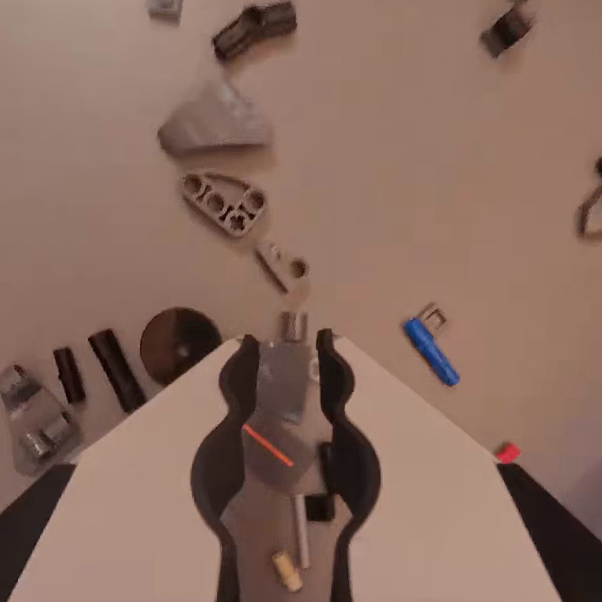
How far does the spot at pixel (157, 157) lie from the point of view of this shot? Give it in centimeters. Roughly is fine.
19 cm.

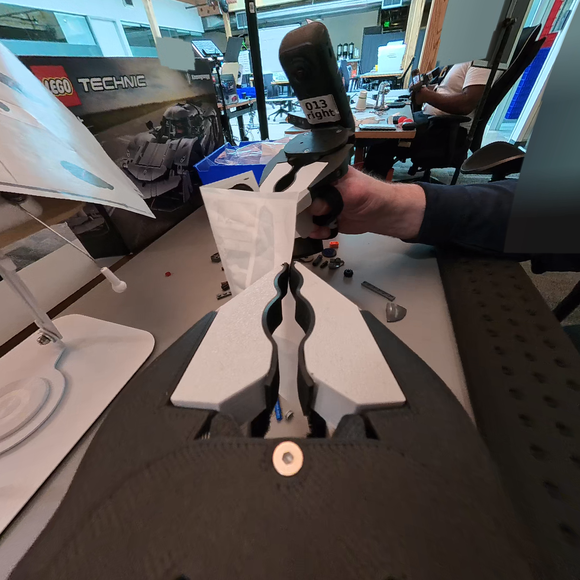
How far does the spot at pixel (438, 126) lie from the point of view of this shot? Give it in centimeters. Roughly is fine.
155 cm.

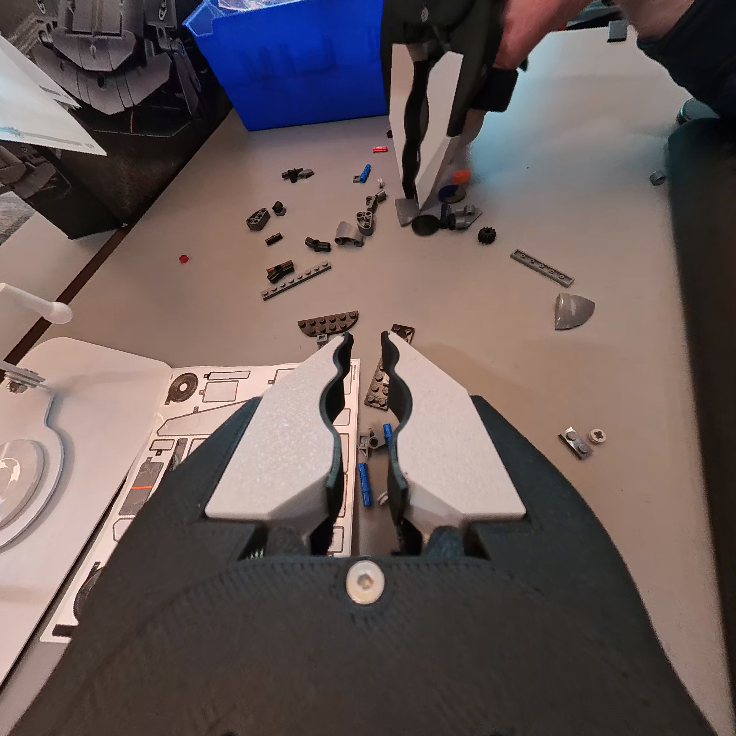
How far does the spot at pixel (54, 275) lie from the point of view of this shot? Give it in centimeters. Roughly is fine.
33 cm.

